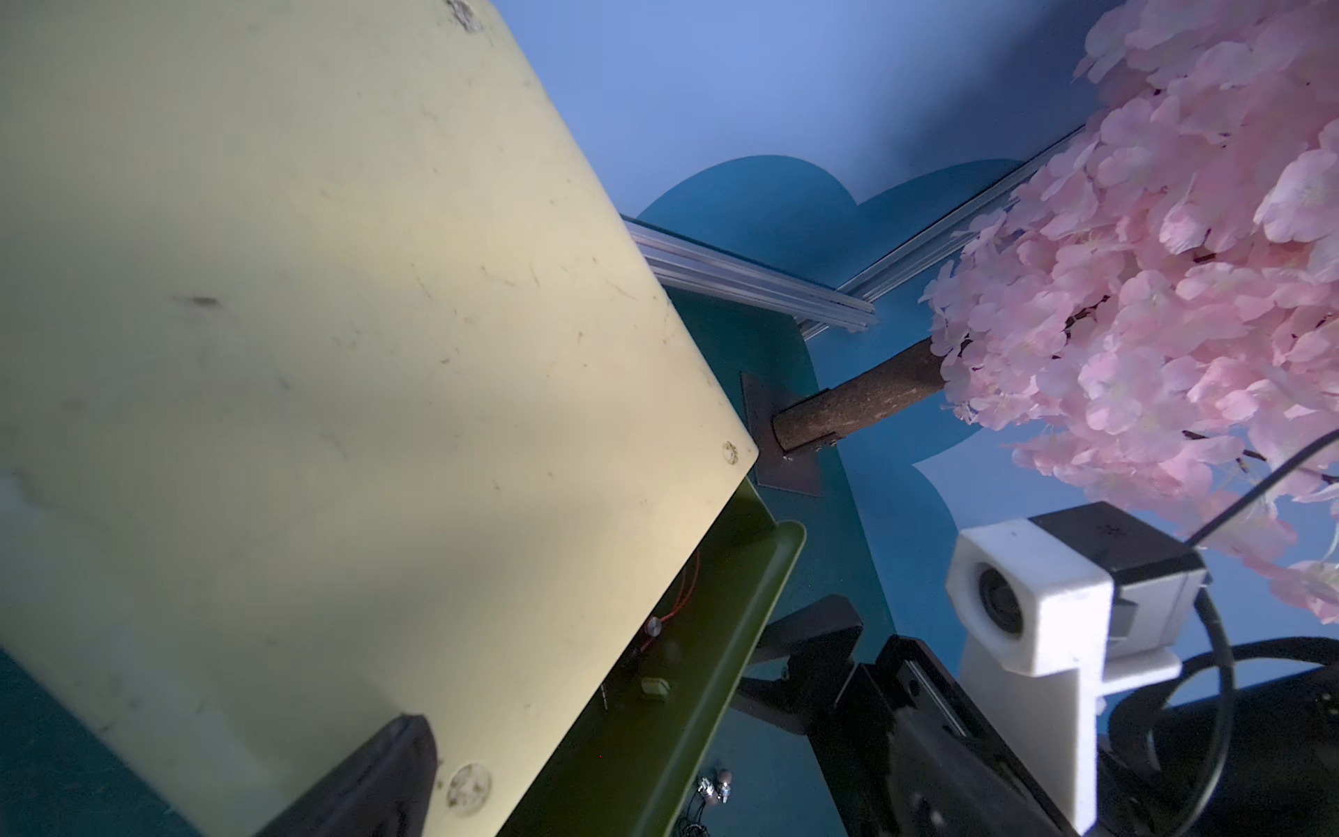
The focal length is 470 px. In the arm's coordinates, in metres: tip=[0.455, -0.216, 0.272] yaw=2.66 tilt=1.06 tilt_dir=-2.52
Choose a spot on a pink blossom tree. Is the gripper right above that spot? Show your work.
Pink blossom tree: pixel (1137, 303)
Where the gripper would land: (570, 701)
Gap right in the picture ~ 0.325 m
Gap up in the picture ~ 0.209 m
Picture right, in the arm's axes = (cos(yaw), sin(yaw)) = (cos(2.66), sin(2.66)) = (-0.886, 0.463)
Picture up, in the arm's axes = (-sin(yaw), cos(yaw)) = (-0.463, -0.886)
Move = gap right * picture right + gap up * picture up = 0.325 * (-0.886, 0.463) + 0.209 * (-0.463, -0.886) = (-0.385, -0.035) m
Target = tip + move = (0.455, -0.216) + (-0.385, -0.035) = (0.070, -0.251) m
Length of the move = sqrt((-0.385)**2 + (-0.035)**2) = 0.387 m
Lined up (within 0.02 m)? 0.387 >= 0.02, so no
